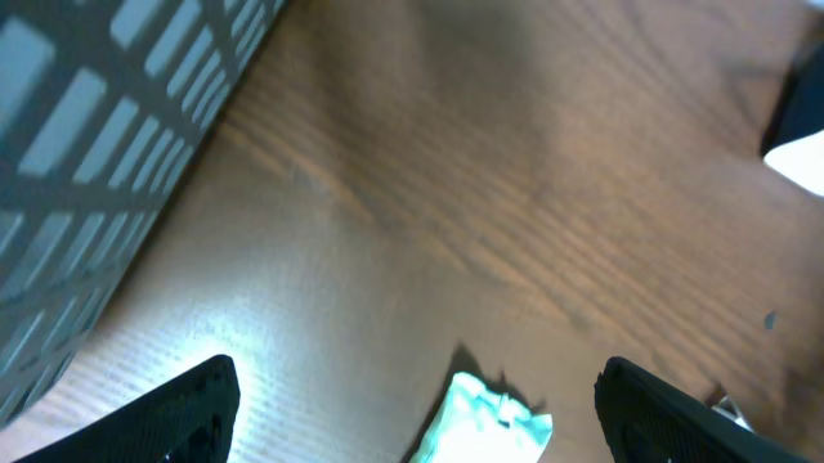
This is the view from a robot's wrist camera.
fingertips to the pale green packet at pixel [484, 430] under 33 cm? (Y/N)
Y.
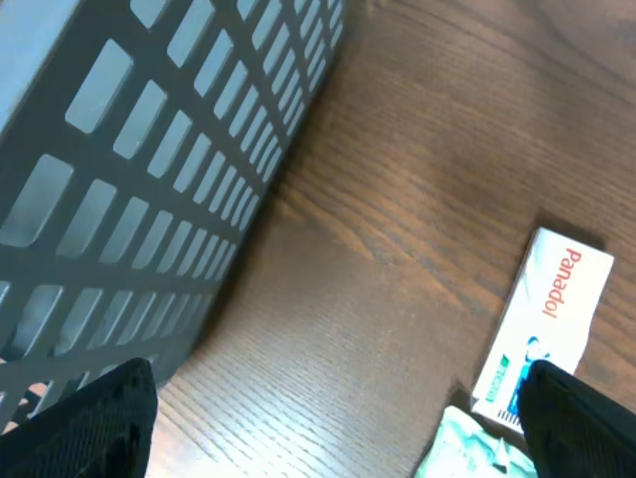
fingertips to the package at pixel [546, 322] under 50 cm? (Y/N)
Y.
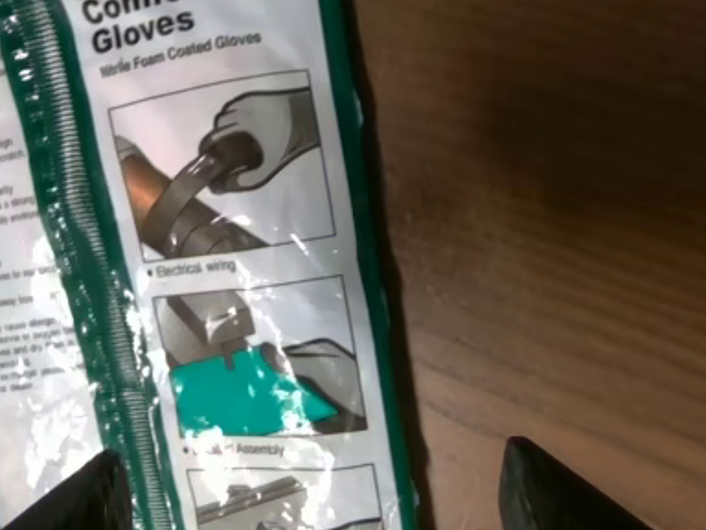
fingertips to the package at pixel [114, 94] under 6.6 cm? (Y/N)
N.
